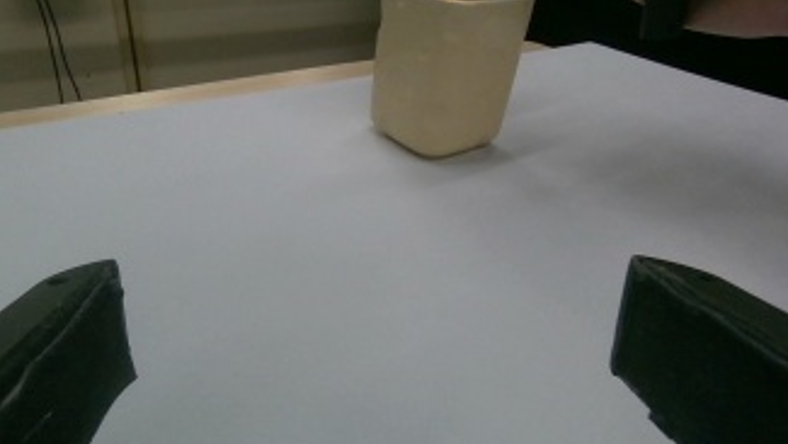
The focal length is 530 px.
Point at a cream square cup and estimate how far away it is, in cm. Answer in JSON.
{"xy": [447, 52], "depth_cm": 32.9}
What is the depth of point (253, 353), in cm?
22.6
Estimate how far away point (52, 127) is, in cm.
39.2
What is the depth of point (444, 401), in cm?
21.0
